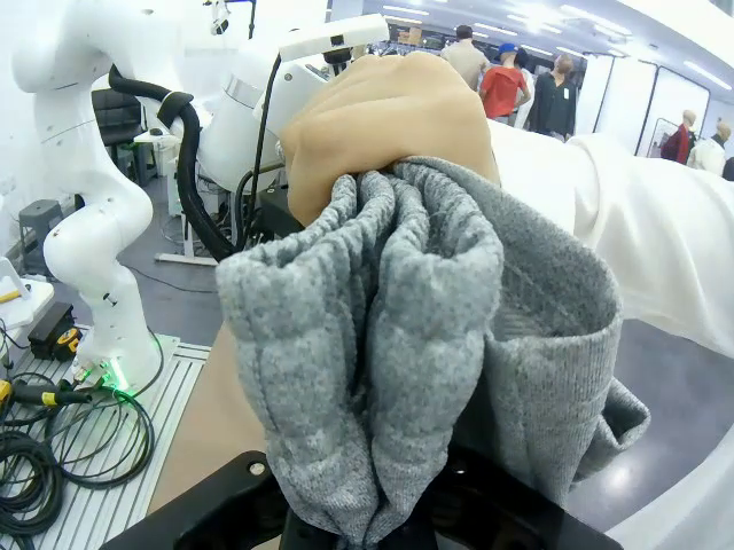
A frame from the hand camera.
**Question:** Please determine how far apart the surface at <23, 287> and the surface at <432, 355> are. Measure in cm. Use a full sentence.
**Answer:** The actual distance between the surface at <23, 287> and the surface at <432, 355> is close to 117.2 cm.

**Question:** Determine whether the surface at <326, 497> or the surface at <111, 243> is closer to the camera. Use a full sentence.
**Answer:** In the comparison between the surface at <326, 497> and the surface at <111, 243>, the closer to the camera is the surface at <326, 497>.

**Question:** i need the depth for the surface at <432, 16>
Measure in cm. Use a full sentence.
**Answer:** The depth of the surface at <432, 16> is 542.9 cm.

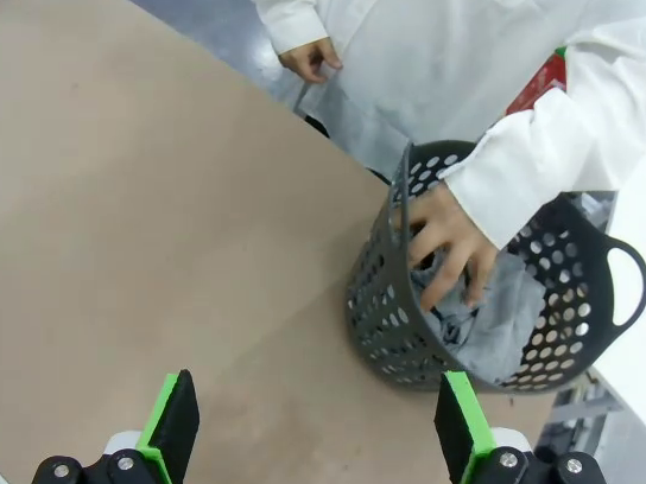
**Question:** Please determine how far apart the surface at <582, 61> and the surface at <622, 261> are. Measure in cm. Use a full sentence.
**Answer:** The actual distance between the surface at <582, 61> and the surface at <622, 261> is close to 51.7 cm.

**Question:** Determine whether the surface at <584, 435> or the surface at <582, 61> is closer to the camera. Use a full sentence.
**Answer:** In the comparison between the surface at <584, 435> and the surface at <582, 61>, the closer to the camera is the surface at <582, 61>.

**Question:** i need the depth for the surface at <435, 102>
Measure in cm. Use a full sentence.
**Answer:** The depth of the surface at <435, 102> is 58.6 cm.

